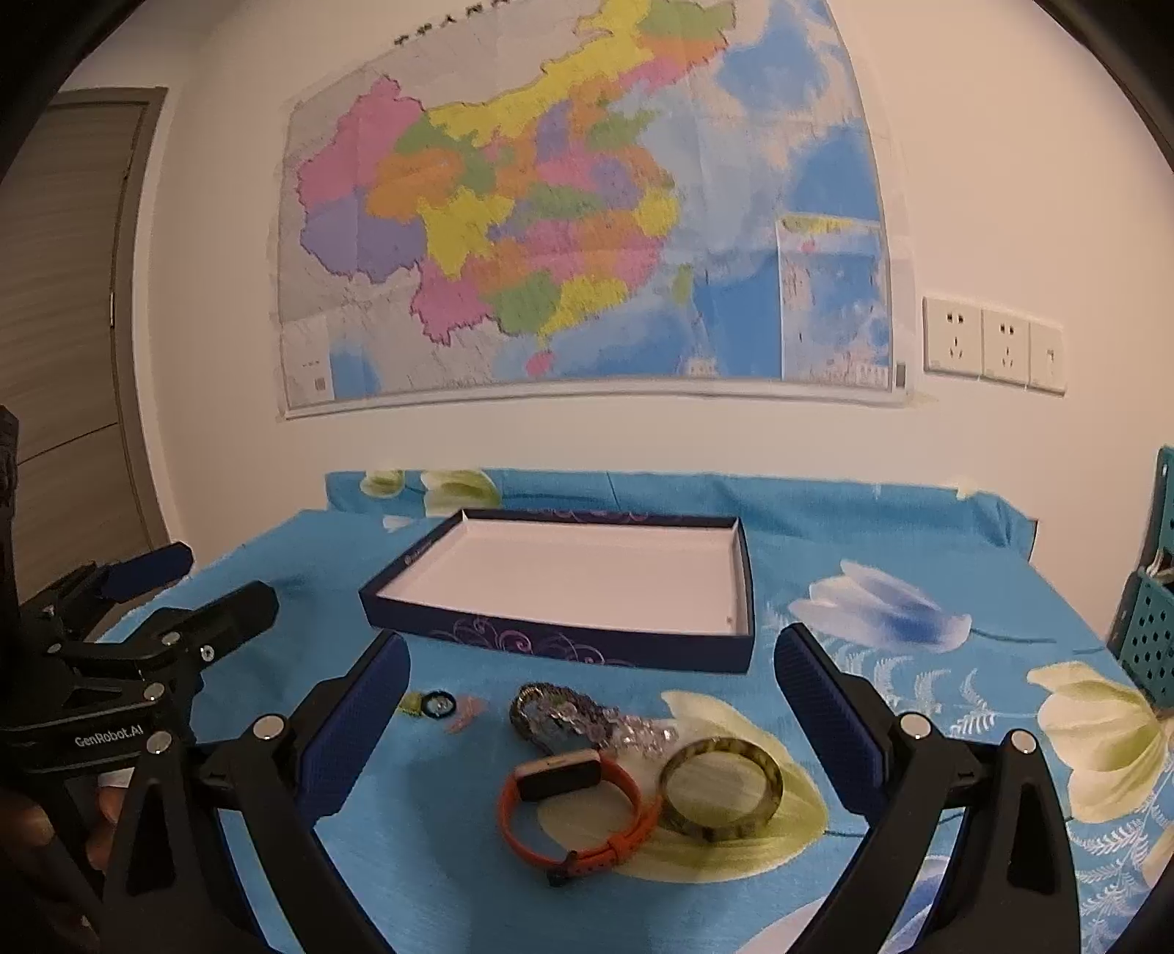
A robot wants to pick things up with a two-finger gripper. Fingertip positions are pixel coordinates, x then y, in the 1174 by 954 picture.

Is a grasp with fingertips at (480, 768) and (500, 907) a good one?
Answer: No

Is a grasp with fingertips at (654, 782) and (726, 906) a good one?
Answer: No

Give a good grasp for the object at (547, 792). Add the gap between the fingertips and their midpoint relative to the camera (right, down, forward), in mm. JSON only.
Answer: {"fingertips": [[484, 820], [648, 780]], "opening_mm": 82, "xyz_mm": [-11, 140, 181]}

